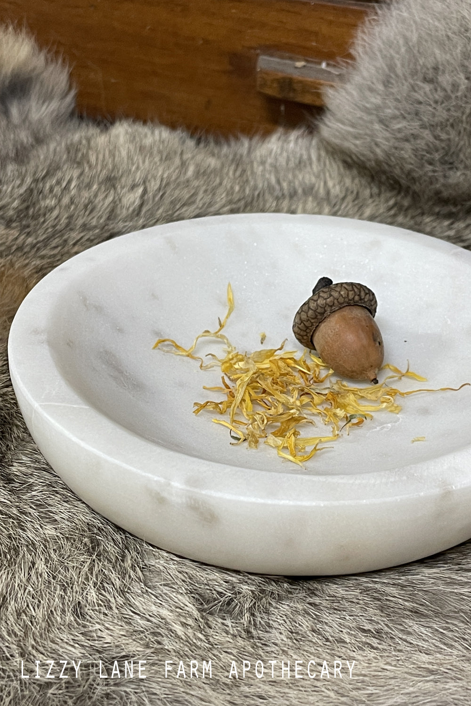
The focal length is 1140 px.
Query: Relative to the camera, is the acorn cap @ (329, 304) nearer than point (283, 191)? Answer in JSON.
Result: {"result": true}
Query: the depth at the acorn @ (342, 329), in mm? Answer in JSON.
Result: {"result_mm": 268}
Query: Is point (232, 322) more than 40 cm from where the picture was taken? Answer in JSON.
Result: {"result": false}
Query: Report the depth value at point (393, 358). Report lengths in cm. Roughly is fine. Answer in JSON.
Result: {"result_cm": 28}
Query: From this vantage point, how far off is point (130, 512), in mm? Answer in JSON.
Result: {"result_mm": 225}
